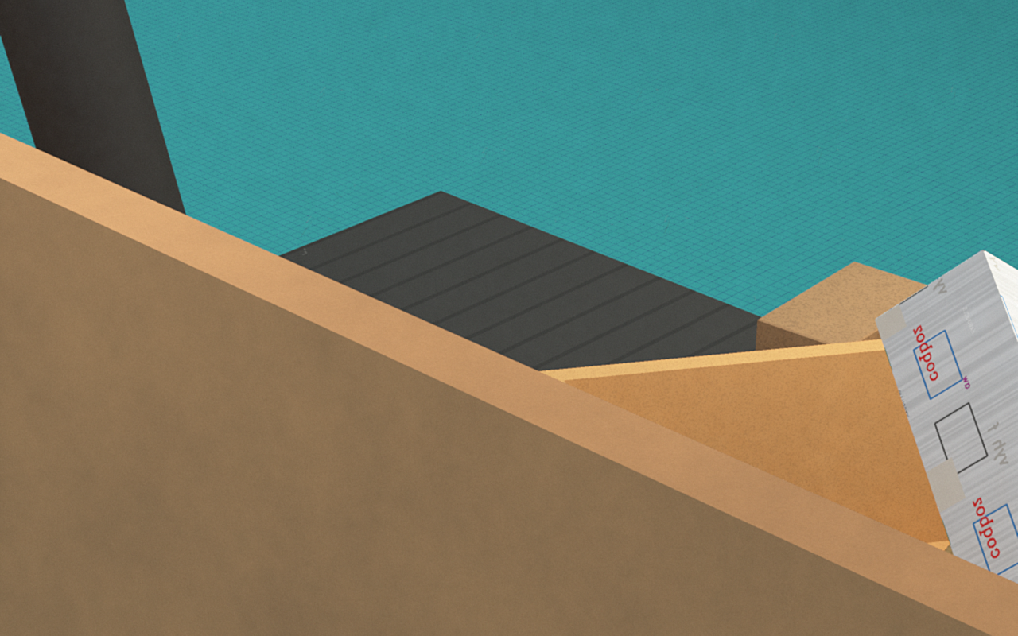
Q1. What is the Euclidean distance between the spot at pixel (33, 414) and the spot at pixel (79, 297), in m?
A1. about 0.05 m

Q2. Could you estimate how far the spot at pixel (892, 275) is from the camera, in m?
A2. about 1.35 m

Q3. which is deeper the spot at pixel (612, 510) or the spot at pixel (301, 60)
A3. the spot at pixel (301, 60)

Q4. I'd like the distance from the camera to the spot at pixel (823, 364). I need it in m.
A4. about 1.21 m

